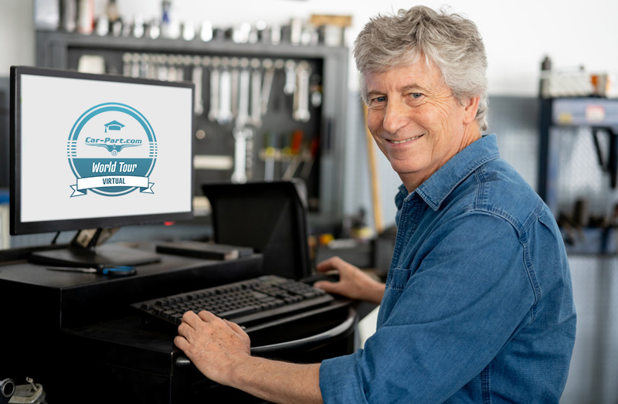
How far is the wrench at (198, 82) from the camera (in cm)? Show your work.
Edges: (196, 55), (198, 115)
True size across the line of sight ~ 35.4 cm
Apparent size = sqrt((198 - 196)**2 + (115 - 55)**2) = 60 px
Focal length ~ 610 px
Depth = focal length * true size / apparent size = 610 * 35.4 / 60 = 359.9 cm
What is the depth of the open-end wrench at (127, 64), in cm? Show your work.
Edges: (127, 52), (127, 76)
True size across the line of sight ~ 14.1 cm
Apparent size = 76 - 52 = 24 px
Depth = focal length * true size / apparent size = 610 * 14.1 / 24 = 358.4 cm
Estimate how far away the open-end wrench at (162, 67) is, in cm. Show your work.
Edges: (162, 54), (162, 80)
True size across the line of sight ~ 15.5 cm
Apparent size = 80 - 54 = 26 px
Depth = focal length * true size / apparent size = 610 * 15.5 / 26 = 363.7 cm
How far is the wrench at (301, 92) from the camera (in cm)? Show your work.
Edges: (302, 61), (301, 121)
True size across the line of sight ~ 36.0 cm
Apparent size = sqrt((302 - 301)**2 + (121 - 61)**2) = 60 px
Depth = focal length * true size / apparent size = 610 * 36.0 / 60 = 366.0 cm
